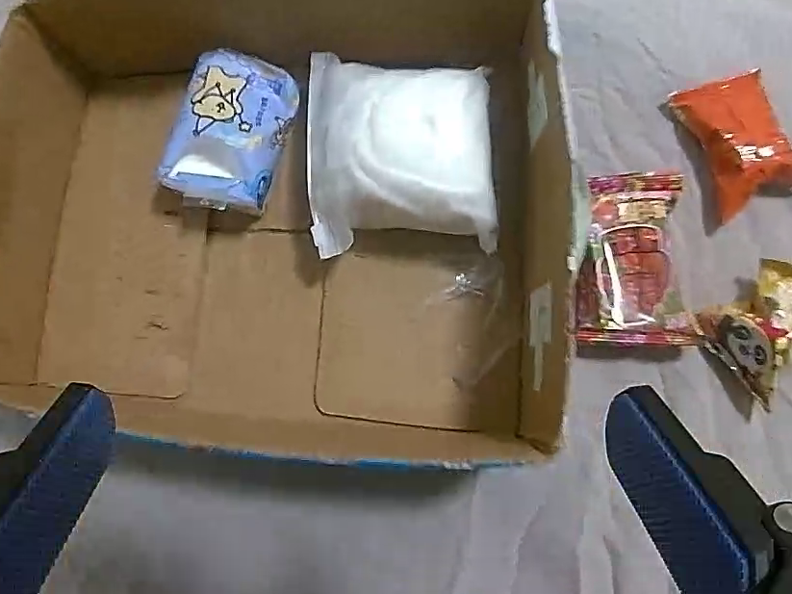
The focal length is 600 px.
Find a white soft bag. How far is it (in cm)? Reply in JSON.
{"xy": [405, 153], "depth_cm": 31.1}
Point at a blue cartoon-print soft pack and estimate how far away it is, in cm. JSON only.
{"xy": [227, 128], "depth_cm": 35.2}
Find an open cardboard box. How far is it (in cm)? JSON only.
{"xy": [540, 142], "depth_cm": 30.4}
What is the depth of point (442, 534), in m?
0.303
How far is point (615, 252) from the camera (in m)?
0.324
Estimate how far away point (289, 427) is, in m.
0.311
